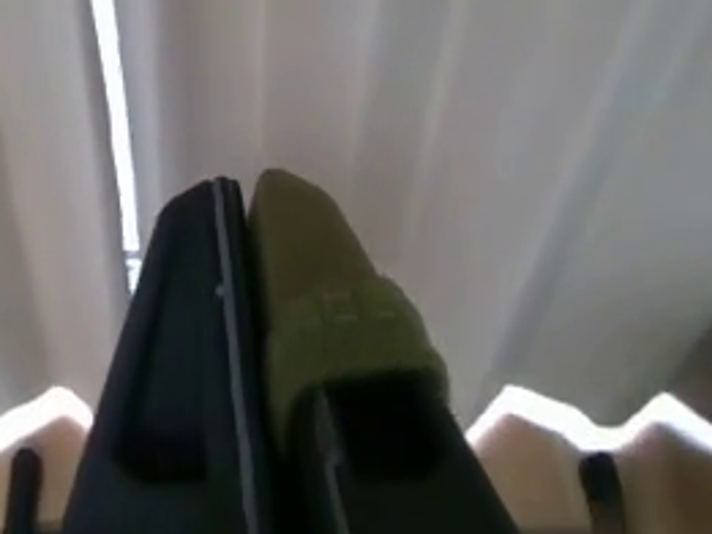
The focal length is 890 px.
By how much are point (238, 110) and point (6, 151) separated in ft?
0.74

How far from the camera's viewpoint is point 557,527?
118.7 cm

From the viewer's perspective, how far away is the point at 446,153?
2.768ft

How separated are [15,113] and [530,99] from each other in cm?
43.5

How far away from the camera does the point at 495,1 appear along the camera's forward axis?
2.339 feet

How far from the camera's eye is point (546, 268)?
94.0cm

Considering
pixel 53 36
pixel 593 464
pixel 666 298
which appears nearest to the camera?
pixel 53 36

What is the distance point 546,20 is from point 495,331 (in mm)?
389

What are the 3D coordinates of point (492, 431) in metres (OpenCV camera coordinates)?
(0.173, 0.218, 1.258)

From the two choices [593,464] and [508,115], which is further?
[593,464]

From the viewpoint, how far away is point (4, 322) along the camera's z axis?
975 mm

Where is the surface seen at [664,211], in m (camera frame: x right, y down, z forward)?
(0.285, -0.055, 0.924)

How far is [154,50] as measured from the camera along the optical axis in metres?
0.65

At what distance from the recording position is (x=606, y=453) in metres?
1.25

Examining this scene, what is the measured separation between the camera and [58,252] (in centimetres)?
87.5

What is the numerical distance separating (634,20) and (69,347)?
0.69 meters

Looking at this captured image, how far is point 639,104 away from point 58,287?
0.59 metres

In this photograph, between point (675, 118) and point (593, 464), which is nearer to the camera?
point (675, 118)

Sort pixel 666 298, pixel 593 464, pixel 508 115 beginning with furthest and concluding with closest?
pixel 593 464 > pixel 666 298 > pixel 508 115

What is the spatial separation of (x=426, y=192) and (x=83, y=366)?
18.68 inches

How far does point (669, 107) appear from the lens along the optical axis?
831mm

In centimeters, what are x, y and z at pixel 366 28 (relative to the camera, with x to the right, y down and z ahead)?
(0.5, -17.6, 66.2)
